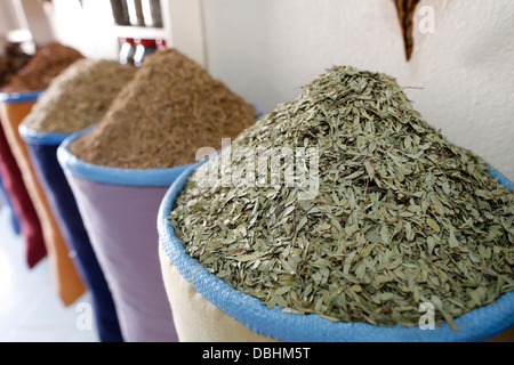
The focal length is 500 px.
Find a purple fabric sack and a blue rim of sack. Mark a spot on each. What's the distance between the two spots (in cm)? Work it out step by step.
Purple fabric sack: pixel (126, 237), depth ≈ 118.1 cm
Blue rim of sack: pixel (111, 171), depth ≈ 111.8 cm
Gap across the image ≈ 15.5 cm
Depth gap = 118.1 - 111.8 = 6.3 cm
Straight-line distance = sqrt(gap across the image^2 + depth gap^2) = sqrt(15.5^2 + 6.3^2) = 16.7 cm
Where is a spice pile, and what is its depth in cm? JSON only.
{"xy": [166, 118], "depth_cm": 118.7}
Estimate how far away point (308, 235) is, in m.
0.780
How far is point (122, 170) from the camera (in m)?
1.114
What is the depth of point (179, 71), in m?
1.250
